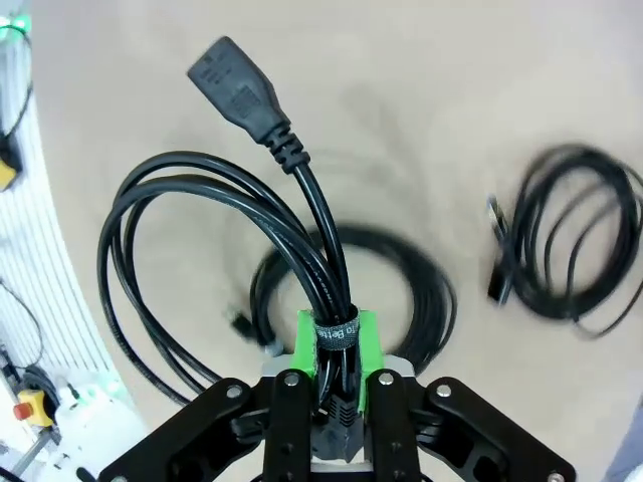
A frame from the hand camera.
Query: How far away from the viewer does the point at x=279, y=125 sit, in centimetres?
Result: 12.7
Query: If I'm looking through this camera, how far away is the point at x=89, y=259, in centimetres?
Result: 29.9
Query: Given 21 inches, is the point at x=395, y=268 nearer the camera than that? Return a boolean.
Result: True
